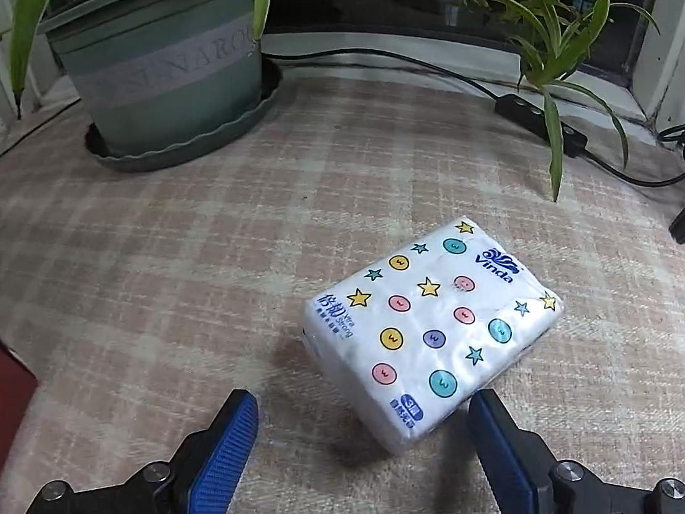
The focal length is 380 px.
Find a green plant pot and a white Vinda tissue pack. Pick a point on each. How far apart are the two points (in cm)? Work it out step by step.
Green plant pot: pixel (167, 68), depth ≈ 15.3 cm
White Vinda tissue pack: pixel (431, 327), depth ≈ 10.7 cm
Offset in the image plane ≈ 17.4 cm
Depth offset = 15.3 - 10.7 = 4.6 cm
Straight-line distance = √(offset in the image plane² + depth offset²) = √(17.4² + 4.6²) = 18.0 cm
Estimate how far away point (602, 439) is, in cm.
11.3
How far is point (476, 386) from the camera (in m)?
0.100
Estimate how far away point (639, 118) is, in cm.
24.5
